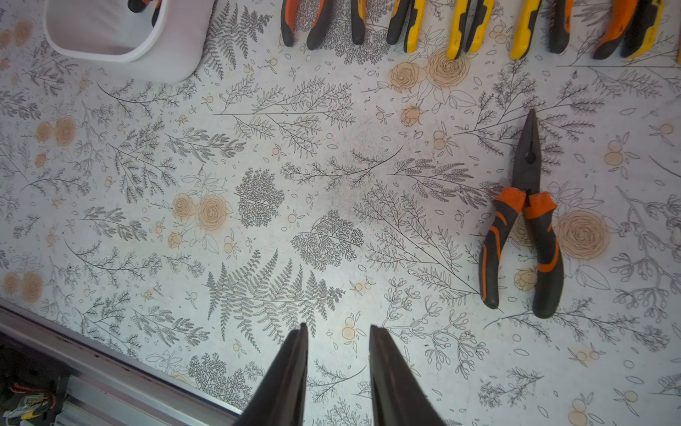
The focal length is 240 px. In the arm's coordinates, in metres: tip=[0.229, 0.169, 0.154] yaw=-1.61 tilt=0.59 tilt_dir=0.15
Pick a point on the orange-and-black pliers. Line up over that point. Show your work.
Orange-and-black pliers: pixel (521, 196)
Where the gripper would land: (354, 280)
Offset right in the image ~ 0.142 m
Offset up in the image ~ 0.074 m
Image right, in the arm's axes = (cos(yaw), sin(yaw)) = (cos(-1.61), sin(-1.61)) = (-0.039, -0.999)
Image up, in the arm's axes = (-sin(yaw), cos(yaw)) = (0.999, -0.039)
Move = offset right * image right + offset up * image up = 0.142 * (-0.039, -0.999) + 0.074 * (0.999, -0.039) = (0.068, -0.145) m
Goal = tip + move = (0.229, 0.169) + (0.068, -0.145) = (0.297, 0.024) m
Distance to move = sqrt(0.068**2 + (-0.145)**2) = 0.160 m
Lined up before the move (within 0.02 m)? 0.160 >= 0.02, so no
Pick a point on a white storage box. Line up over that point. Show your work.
White storage box: pixel (93, 30)
Where the gripper would land: (354, 280)
Offset right in the image ~ -0.314 m
Offset up in the image ~ 0.266 m
Image right, in the arm's axes = (cos(yaw), sin(yaw)) = (cos(-1.61), sin(-1.61)) = (-0.039, -0.999)
Image up, in the arm's axes = (-sin(yaw), cos(yaw)) = (0.999, -0.039)
Move = offset right * image right + offset up * image up = -0.314 * (-0.039, -0.999) + 0.266 * (0.999, -0.039) = (0.278, 0.303) m
Goal = tip + move = (0.229, 0.169) + (0.278, 0.303) = (0.507, 0.472) m
Distance to move = sqrt(0.278**2 + 0.303**2) = 0.411 m
Lined up before the move (within 0.02 m)? 0.411 >= 0.02, so no
